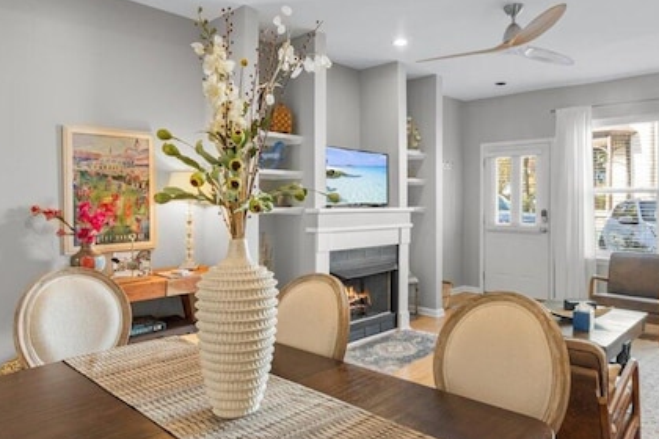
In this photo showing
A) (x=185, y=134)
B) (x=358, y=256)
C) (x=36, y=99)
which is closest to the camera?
(x=36, y=99)

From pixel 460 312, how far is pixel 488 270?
535cm

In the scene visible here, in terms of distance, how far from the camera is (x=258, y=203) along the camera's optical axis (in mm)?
1247

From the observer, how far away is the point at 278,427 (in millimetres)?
1212

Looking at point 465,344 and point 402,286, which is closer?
point 465,344

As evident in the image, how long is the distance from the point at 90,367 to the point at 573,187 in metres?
5.37

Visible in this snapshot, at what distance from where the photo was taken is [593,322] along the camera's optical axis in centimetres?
317

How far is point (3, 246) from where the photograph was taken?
3.11 metres

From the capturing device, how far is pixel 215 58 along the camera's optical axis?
1.22 meters

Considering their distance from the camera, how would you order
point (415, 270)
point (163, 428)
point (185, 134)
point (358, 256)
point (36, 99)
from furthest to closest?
1. point (415, 270)
2. point (358, 256)
3. point (185, 134)
4. point (36, 99)
5. point (163, 428)

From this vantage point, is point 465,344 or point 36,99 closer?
point 465,344

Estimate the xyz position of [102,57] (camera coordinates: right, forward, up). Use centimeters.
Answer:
(-154, 344, 111)

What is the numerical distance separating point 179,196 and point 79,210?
243cm

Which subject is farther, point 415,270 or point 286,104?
point 415,270

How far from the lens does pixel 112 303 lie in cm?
212

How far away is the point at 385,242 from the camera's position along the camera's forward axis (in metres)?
4.78

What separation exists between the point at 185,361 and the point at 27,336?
632mm

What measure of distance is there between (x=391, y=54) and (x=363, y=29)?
2.43 ft

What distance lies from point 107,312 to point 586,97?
5568mm

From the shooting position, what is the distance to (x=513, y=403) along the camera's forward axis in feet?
4.47

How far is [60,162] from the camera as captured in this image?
3.28m

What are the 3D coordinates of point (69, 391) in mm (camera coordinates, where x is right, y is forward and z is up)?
(-721, 1471, -477)

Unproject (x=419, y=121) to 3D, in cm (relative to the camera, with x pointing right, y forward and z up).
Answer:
(105, 557, 113)
